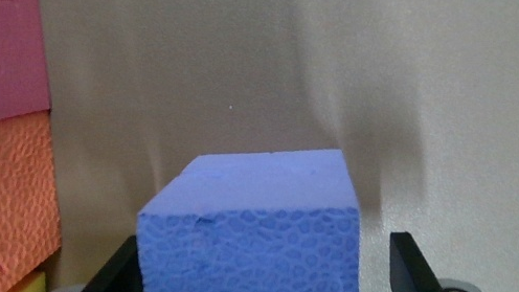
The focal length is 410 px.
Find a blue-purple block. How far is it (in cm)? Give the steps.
Location: (248, 241)
Edges: (139, 248), (358, 245)
Span in the image = √((358 - 139)² + (248 - 245)²) = 219 px
True span ≈ 5.8 cm
Depth = focal length × true span / span in the image = 410 × 5.8 / 219 = 10.9 cm
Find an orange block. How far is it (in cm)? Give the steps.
Location: (10, 233)
Edges: (10, 118), (10, 287)
Span in the image = 287 - 118 = 169 px
True span ≈ 5.9 cm
Depth = focal length × true span / span in the image = 410 × 5.9 / 169 = 14.3 cm
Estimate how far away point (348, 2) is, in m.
0.161
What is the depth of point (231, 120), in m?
0.166
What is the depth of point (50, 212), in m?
0.166
